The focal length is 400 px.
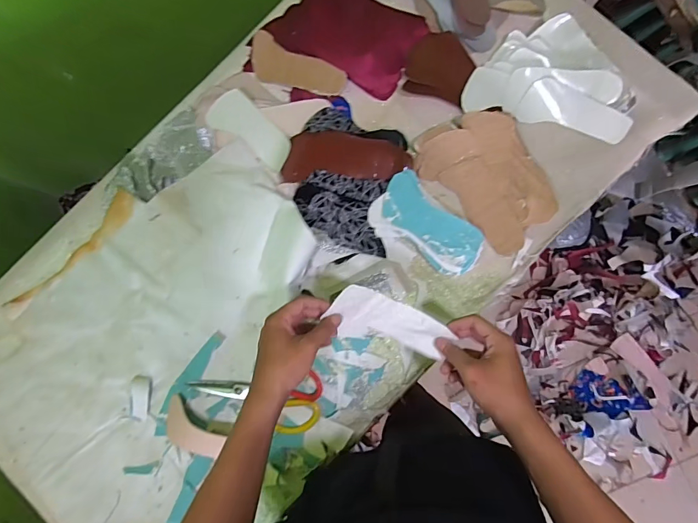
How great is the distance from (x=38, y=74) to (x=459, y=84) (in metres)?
1.036

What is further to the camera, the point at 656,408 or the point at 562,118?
the point at 656,408

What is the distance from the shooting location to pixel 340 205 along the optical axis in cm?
63.7

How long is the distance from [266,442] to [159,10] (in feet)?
4.039

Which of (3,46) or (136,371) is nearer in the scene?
(136,371)

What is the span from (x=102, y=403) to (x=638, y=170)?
161.0 centimetres

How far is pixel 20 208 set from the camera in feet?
3.642

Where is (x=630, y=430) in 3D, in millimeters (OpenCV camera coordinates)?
(918, 555, 1314)

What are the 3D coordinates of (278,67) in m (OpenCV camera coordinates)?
(-0.116, -0.316, 0.652)

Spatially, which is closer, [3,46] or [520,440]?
[520,440]

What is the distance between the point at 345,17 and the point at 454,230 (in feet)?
1.292

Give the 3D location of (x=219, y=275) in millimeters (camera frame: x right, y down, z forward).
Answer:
(-208, 23, 628)

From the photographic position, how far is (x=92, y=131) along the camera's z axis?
45.01 inches

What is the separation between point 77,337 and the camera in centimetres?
64.5

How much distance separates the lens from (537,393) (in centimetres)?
131.1

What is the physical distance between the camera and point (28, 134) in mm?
1046

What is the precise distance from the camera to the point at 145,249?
628 millimetres

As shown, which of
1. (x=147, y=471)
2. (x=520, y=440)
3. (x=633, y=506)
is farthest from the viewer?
(x=633, y=506)

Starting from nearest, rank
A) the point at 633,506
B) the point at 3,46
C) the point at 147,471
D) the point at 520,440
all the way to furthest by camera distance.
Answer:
the point at 520,440 → the point at 147,471 → the point at 3,46 → the point at 633,506

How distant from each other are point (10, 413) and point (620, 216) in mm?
1679

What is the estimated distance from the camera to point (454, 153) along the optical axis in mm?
633

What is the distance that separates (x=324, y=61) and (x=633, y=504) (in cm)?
160.6

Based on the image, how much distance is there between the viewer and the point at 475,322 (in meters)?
0.478
